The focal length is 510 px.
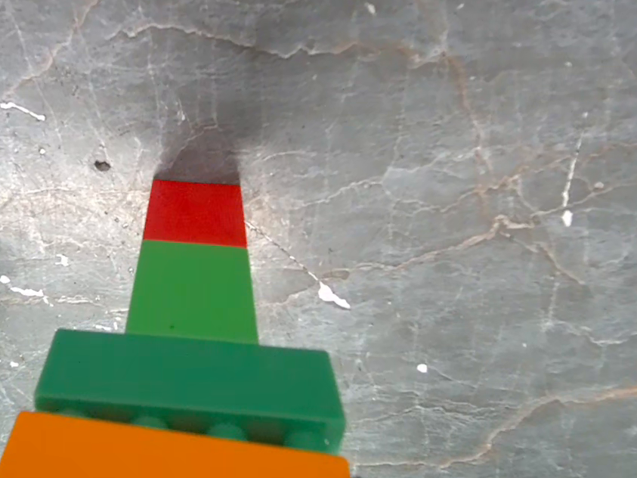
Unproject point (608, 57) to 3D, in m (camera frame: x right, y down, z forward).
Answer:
(0.083, -0.052, 0.185)

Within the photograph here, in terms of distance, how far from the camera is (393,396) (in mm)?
248

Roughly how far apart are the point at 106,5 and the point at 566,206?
0.170m

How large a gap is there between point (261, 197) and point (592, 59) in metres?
0.108

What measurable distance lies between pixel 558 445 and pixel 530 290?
0.300 feet

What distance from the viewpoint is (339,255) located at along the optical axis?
205 millimetres

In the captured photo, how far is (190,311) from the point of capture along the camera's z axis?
0.127 meters

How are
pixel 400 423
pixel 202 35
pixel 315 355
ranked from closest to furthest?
pixel 315 355
pixel 202 35
pixel 400 423

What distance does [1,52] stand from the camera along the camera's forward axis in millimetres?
142

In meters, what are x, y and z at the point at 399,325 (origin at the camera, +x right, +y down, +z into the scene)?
(0.030, 0.033, 0.228)

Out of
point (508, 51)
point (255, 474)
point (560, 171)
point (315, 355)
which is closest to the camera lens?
point (255, 474)

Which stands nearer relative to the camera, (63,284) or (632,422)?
(63,284)

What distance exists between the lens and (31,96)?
0.151 metres

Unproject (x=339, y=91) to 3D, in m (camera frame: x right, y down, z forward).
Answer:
(0.005, -0.045, 0.173)

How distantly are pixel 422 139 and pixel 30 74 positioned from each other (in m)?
0.133

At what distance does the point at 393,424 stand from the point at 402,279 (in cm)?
7.8

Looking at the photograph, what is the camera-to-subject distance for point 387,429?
0.260 m

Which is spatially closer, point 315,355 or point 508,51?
point 315,355

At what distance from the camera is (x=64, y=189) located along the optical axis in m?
0.169

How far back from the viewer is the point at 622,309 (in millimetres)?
241

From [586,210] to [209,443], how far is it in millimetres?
169

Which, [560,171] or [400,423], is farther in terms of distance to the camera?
[400,423]

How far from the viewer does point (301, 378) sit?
11.4cm
